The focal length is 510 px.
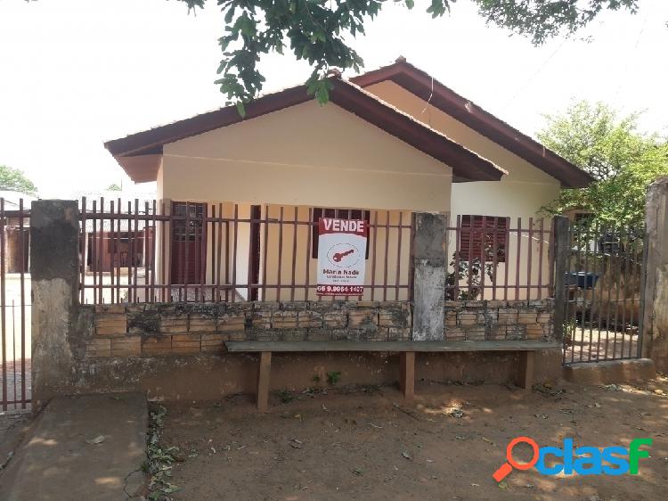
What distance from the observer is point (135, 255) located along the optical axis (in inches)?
187

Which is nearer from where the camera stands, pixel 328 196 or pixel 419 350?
pixel 419 350

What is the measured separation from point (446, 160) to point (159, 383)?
525 centimetres

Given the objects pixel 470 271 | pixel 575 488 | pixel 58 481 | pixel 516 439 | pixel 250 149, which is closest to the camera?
pixel 58 481

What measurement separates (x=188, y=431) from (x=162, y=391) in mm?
620

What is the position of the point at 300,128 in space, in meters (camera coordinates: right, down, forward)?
(-0.48, -1.74, 7.35)

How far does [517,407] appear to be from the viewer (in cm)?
547

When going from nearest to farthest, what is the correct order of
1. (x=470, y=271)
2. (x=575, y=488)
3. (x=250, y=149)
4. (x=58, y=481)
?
(x=58, y=481)
(x=575, y=488)
(x=470, y=271)
(x=250, y=149)

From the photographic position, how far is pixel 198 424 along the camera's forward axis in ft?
15.1

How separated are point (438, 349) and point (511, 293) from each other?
4.44 metres

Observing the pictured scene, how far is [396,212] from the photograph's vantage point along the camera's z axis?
8875 mm

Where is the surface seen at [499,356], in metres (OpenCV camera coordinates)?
(1.91, 1.22, 5.95)

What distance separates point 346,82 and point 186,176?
2.47 metres

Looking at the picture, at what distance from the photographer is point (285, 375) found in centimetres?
529

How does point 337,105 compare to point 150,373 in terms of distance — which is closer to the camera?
point 150,373

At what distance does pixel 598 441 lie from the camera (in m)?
4.68

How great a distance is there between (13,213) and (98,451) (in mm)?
2196

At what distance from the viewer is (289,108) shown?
23.6 ft

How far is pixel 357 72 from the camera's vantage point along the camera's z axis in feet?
17.4

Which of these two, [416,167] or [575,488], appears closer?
[575,488]

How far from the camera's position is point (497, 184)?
10125 mm

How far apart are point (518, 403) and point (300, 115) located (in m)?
4.68

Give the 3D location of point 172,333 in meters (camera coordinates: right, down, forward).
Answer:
(-1.54, 0.79, 4.89)
